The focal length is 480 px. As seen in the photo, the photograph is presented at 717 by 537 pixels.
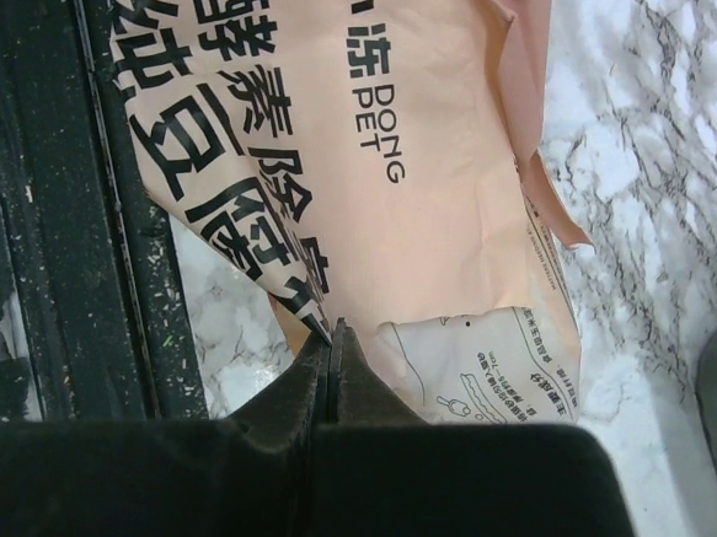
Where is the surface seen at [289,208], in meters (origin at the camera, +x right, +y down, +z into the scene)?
(-0.021, -0.018, 0.149)

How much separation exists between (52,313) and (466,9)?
0.278m

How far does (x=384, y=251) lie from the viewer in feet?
0.517

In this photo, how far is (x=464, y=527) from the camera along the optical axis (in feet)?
0.097

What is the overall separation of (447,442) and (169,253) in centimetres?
29.3

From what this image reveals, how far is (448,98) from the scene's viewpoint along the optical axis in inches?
6.31

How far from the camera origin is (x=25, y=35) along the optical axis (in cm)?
28.9

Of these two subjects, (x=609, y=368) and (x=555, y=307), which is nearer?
(x=555, y=307)

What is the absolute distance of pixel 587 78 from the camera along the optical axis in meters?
0.282

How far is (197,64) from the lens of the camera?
138mm

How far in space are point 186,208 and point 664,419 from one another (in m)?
0.286

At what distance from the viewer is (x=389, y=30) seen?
150mm

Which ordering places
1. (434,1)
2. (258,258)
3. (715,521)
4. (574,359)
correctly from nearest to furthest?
(258,258) → (434,1) → (574,359) → (715,521)

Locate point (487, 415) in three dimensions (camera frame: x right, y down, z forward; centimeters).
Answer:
(4.6, 5.2, 17.0)

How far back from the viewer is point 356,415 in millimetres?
81

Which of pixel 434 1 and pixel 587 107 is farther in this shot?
pixel 587 107

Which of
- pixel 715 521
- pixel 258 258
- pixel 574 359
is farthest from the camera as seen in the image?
pixel 715 521

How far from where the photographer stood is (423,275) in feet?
0.530

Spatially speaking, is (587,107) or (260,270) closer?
(260,270)

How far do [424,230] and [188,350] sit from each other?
195mm

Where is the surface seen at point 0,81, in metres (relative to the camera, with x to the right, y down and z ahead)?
(-0.216, -0.113, 0.288)

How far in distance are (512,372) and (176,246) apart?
202 millimetres
